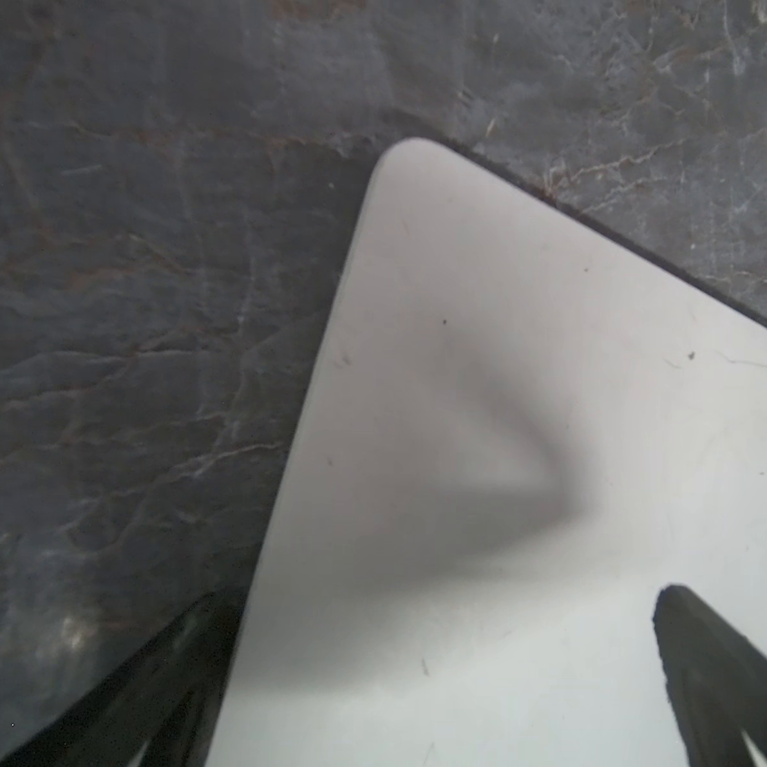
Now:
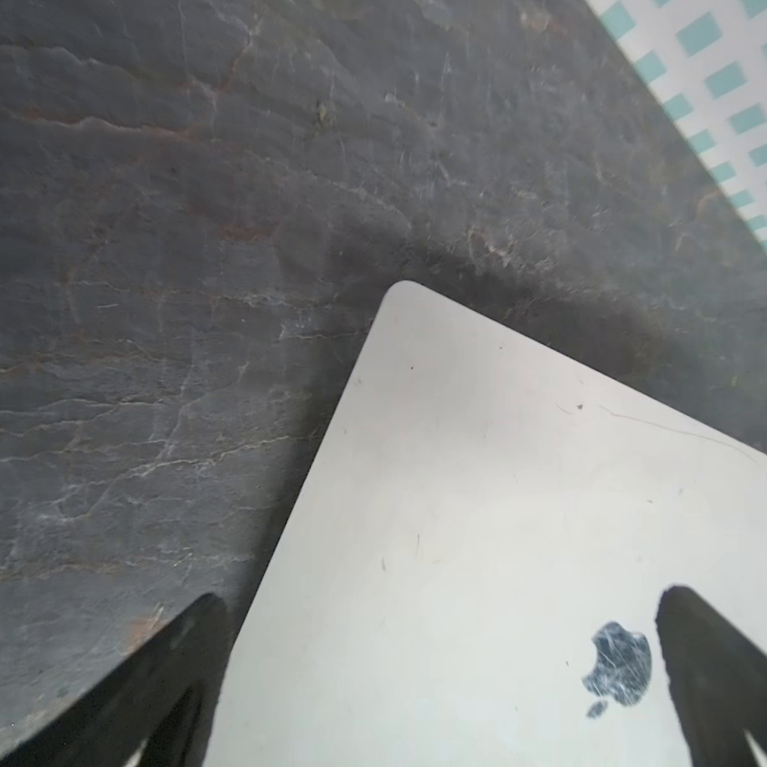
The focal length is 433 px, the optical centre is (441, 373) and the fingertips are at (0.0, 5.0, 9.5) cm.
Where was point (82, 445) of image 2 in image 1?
[87, 433]
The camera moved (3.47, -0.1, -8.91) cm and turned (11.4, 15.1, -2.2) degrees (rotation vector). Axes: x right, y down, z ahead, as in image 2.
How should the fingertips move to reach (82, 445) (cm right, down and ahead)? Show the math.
Same point in image 1: (87, 433)
Lens distortion: small
With the camera's turn undone = (87, 433) rotated by (-11.4, -15.1, 2.2) degrees = (-201, 540)
Shift in x = -201 − 82 = -283 px
Pixels from centre = -201 − 441 = -642 px
Depth = (focal length × move right − pixels from centre × move ahead) / shift = (433 × 3.47 − (-642) × (-8.91)) / (-283) = (1502.51 − 5720.22) / (-283) = -4217.71 / (-283) = 14.9 cm
Right of the camera = (x − centre x) × depth / focal length = (82 − 441) × 14.9 / 433 = -12.4 cm
Down from the camera = (y − centre y) × depth / focal length = (445 − 373) × 14.9 / 433 = 2.5 cm
From the fingertips = (right, down, depth) − fingertips = (-12.4, 2.5, 14.9) − (0.0, 5.0, 9.5) = (-12.4, -2.5, 5.4) cm
Would closing now pinch that exact spot? no
